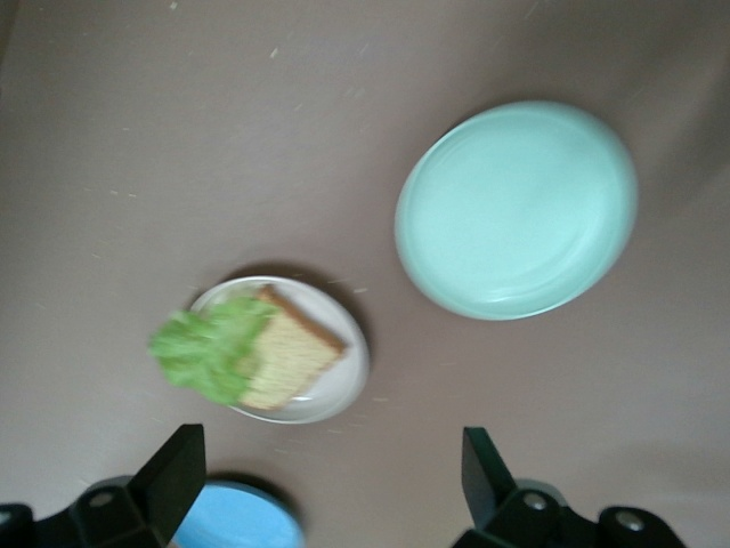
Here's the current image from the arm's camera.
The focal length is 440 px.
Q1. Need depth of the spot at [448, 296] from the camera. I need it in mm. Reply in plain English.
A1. The spot at [448, 296] lies at roughly 436 mm from the camera.

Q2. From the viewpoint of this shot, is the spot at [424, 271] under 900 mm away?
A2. Yes.

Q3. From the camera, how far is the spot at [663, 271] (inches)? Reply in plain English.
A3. The spot at [663, 271] has a depth from the camera of 16.7 in.

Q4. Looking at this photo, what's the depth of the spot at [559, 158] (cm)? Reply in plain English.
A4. The camera sees the spot at [559, 158] at a depth of 38.0 cm.

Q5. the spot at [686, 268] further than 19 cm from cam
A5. Yes.

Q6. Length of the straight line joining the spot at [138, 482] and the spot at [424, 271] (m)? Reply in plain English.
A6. The straight-line distance between the spot at [138, 482] and the spot at [424, 271] is 0.339 m.

